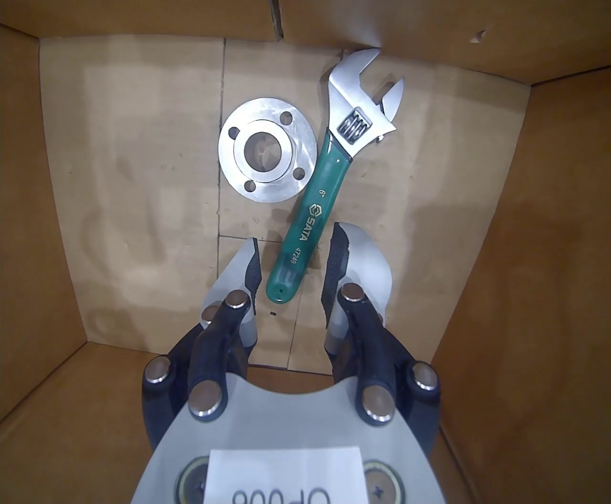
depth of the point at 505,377 I'd estimate 10.8 cm.
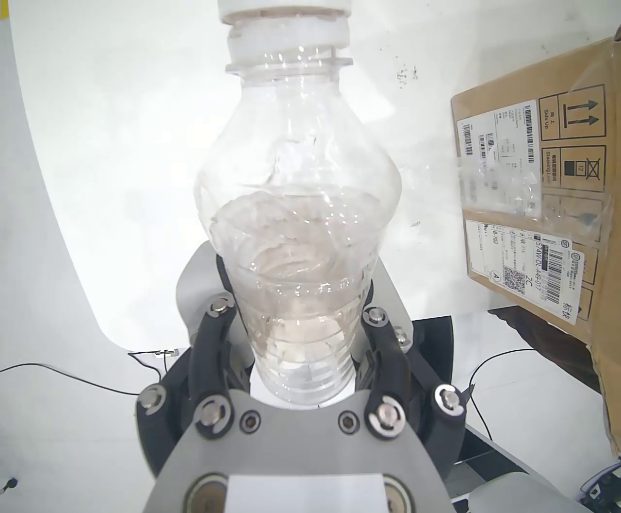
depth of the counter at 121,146 I'd estimate 23.4 cm.
